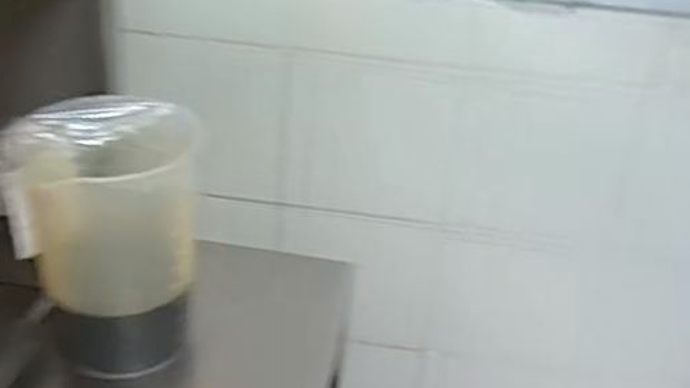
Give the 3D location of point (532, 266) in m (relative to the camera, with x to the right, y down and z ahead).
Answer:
(0.363, 0.141, 1.626)

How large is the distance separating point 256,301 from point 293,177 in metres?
0.446

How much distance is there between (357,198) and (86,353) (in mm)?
694

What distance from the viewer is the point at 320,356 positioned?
3.769 ft

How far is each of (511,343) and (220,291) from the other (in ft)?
2.670

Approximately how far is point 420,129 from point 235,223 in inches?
14.68

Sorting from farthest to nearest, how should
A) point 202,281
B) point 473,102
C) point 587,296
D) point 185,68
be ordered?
point 587,296, point 473,102, point 185,68, point 202,281

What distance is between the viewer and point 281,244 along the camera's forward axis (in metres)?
1.547

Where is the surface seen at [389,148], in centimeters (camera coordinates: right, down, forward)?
(8.1, -8.2, 151.5)

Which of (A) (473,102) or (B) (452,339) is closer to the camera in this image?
(A) (473,102)

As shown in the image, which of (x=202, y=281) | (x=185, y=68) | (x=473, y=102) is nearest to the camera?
(x=202, y=281)

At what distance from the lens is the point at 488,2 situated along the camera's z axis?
1.334 m

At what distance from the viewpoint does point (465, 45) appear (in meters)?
1.382

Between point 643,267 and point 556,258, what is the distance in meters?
0.157

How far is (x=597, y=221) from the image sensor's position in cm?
153.7

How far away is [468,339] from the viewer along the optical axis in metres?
1.692

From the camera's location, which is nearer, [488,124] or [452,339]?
[488,124]

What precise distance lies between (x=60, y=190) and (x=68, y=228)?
58 millimetres

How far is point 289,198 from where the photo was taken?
5.020 feet

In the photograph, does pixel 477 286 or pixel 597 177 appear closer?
pixel 597 177

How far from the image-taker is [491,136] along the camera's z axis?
148.6 cm

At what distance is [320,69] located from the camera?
4.655ft

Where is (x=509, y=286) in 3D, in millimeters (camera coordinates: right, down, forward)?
(323, 183, 1648)
